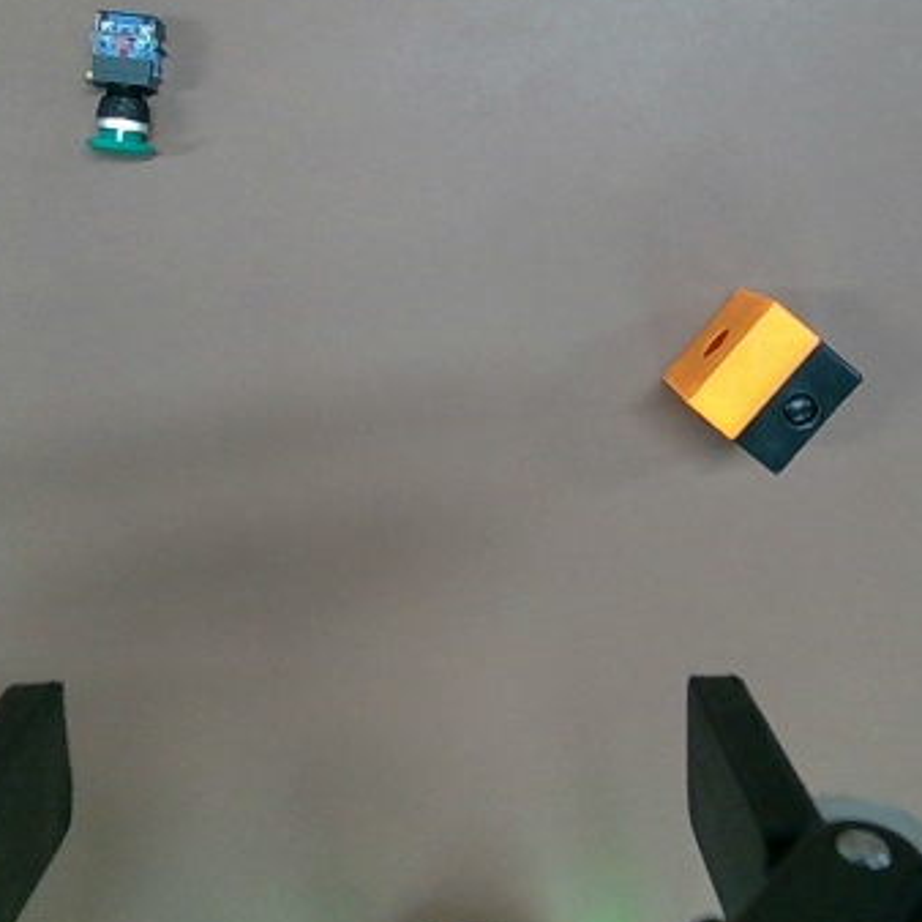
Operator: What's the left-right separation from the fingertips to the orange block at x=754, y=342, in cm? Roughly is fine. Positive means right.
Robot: 18
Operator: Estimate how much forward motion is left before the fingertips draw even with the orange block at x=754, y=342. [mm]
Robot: 398
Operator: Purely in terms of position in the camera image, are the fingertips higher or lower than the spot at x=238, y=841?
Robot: higher
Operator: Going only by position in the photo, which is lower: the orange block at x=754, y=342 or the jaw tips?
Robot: the jaw tips
